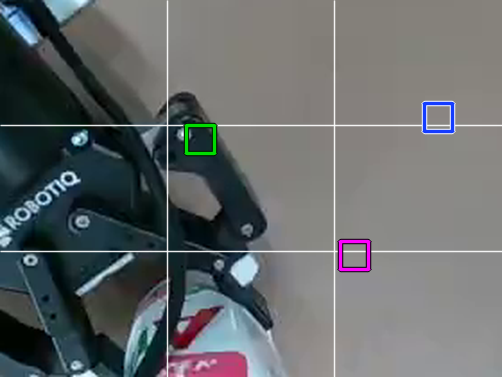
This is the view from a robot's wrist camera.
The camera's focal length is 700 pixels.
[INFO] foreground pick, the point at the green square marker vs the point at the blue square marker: the point at the green square marker
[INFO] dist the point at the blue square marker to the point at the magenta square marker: 8.4 cm
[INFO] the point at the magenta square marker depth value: 35.3 cm
